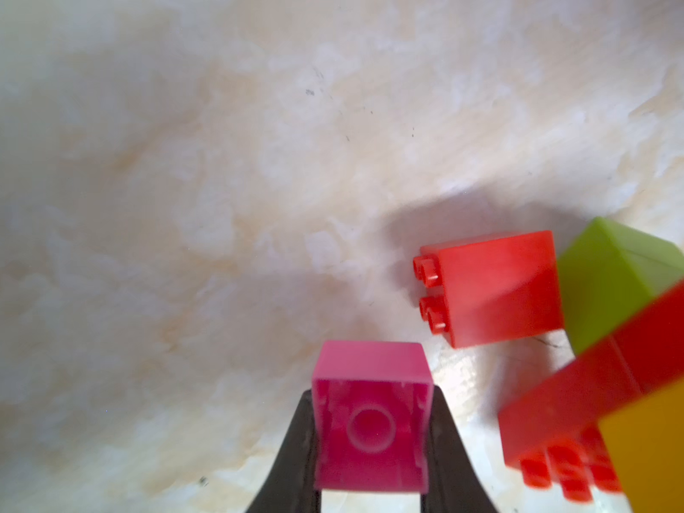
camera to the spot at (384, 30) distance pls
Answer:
Roughly 12.0 cm
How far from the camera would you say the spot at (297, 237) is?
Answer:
Roughly 12.8 cm
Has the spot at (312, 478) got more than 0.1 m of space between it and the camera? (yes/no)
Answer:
No
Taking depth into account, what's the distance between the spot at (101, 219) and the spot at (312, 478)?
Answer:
Roughly 13.2 cm
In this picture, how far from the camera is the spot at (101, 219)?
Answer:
Roughly 13.4 cm
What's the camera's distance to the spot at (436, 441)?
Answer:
Roughly 7.2 cm
